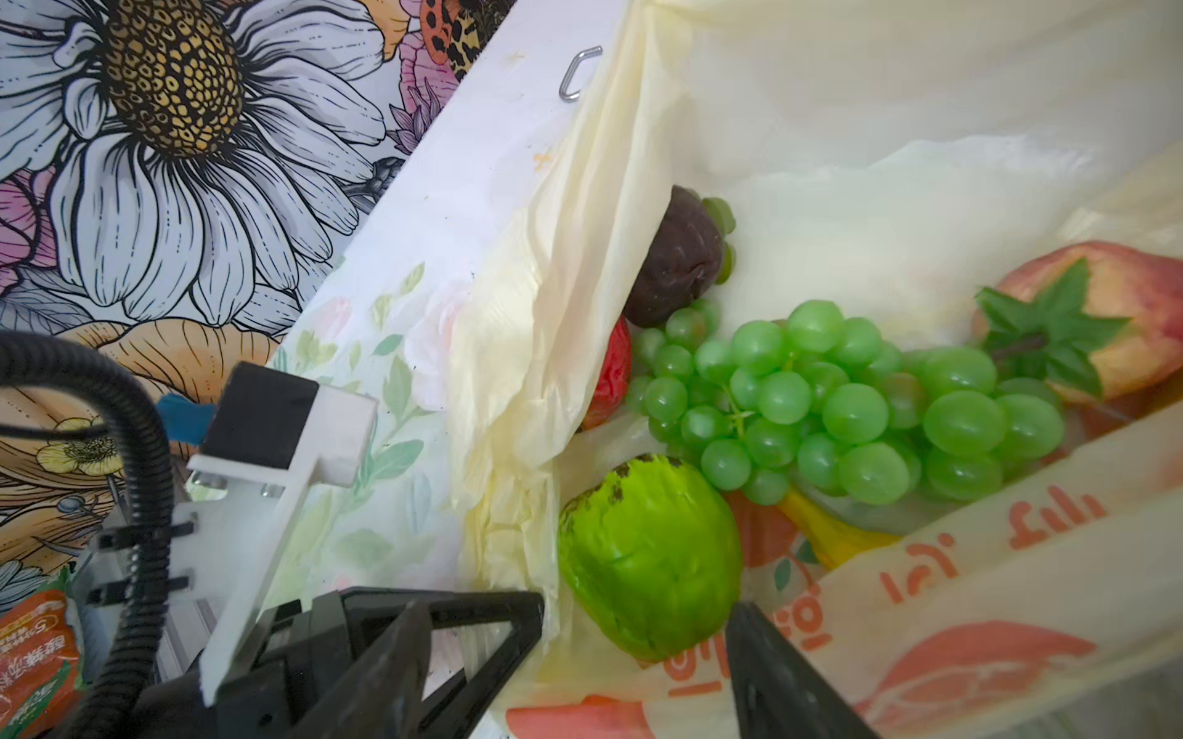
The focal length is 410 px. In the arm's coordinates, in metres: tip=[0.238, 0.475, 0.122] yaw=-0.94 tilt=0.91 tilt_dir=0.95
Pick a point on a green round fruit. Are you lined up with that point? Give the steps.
Green round fruit: pixel (646, 556)
Going straight down, the gripper lands at: (638, 607)
Offset right in the image: about 0.005 m
Offset up in the image: about 0.015 m
Image right, in the arm's axes = (cos(yaw), sin(yaw)) = (cos(-0.94), sin(-0.94)) = (0.590, -0.808)
Image up, in the arm's axes = (-sin(yaw), cos(yaw)) = (0.808, 0.590)
Move = offset right * image right + offset up * image up = 0.005 * (0.590, -0.808) + 0.015 * (0.808, 0.590) = (0.015, 0.005) m
Target = tip + move = (0.238, 0.475) + (0.015, 0.005) = (0.253, 0.480) m
Distance to move = sqrt(0.015^2 + 0.005^2) = 0.016 m
Lined up (within 0.02 m)? 0.016 < 0.02, so yes
